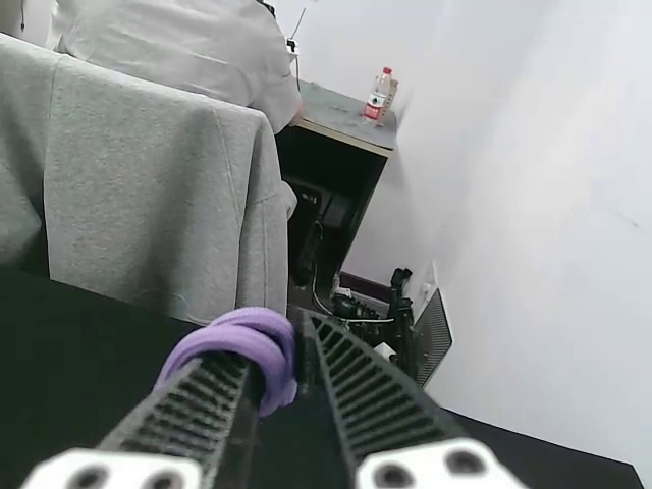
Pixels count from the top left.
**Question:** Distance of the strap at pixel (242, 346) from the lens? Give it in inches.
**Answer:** 4.4 inches

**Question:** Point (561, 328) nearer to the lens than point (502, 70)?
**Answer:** yes

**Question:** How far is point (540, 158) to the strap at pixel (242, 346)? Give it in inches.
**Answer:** 50.9 inches

